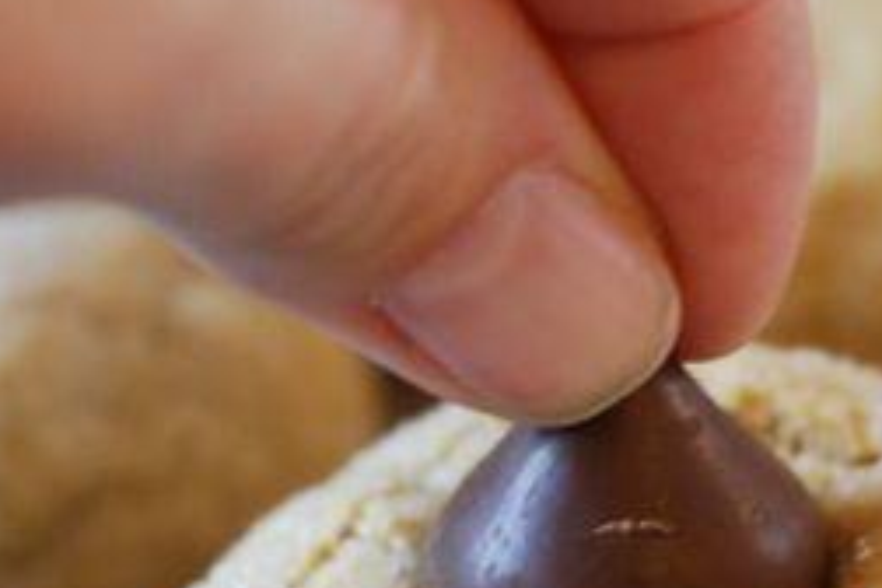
deeper of the surface at <463, 187> and the surface at <803, 565> = The surface at <803, 565>.
the chocolate kiss candy at <628, 537> z-depth = 25.7 cm.
depth of the surface at <463, 267> = 22.8 cm.
depth to the surface at <502, 278> = 23.1 cm.
true distance the chocolate kiss candy at <628, 537> to the surface at <463, 187> = 3.6 cm.
